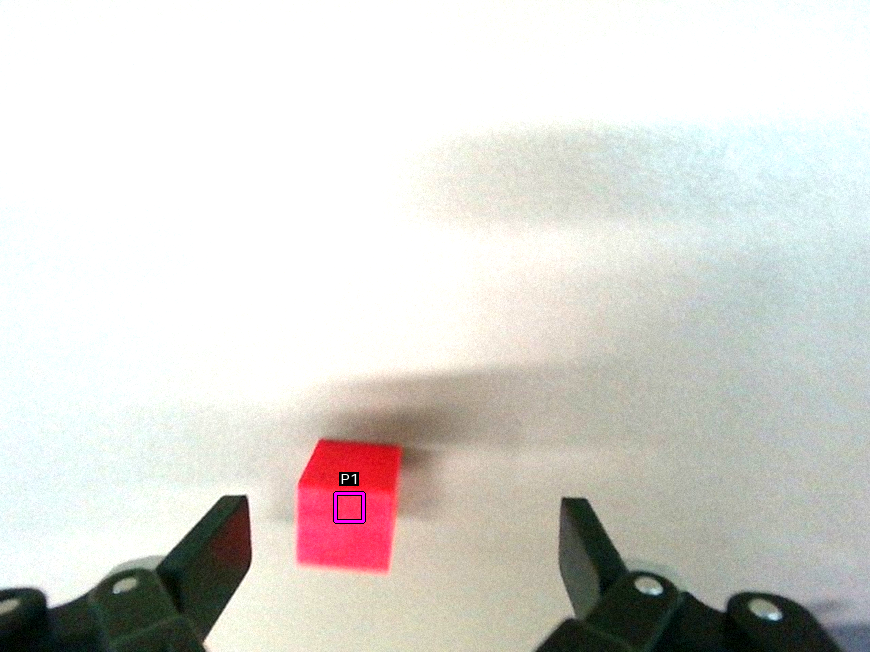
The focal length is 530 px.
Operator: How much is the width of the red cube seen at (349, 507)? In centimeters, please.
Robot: 3.4 cm
